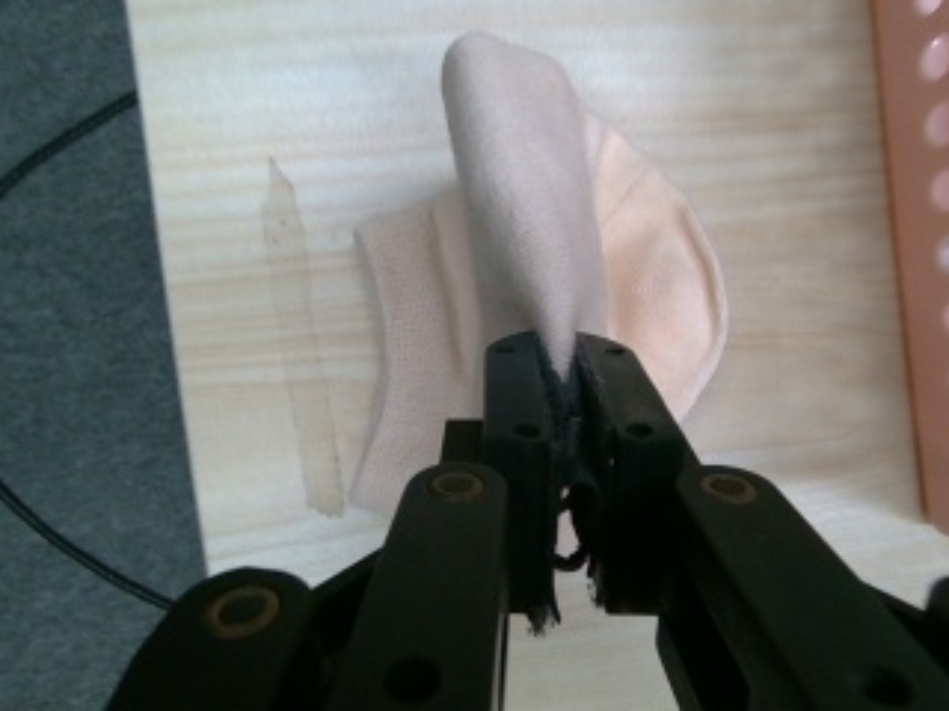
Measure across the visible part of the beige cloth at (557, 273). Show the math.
True span ≈ 9.0 cm
Edges: (368, 271), (718, 275)
Span in pixels = √((718 − 368)² + (275 − 271)²) = 350 px
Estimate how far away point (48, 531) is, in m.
0.769
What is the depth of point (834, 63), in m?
0.168
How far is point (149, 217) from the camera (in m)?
0.759
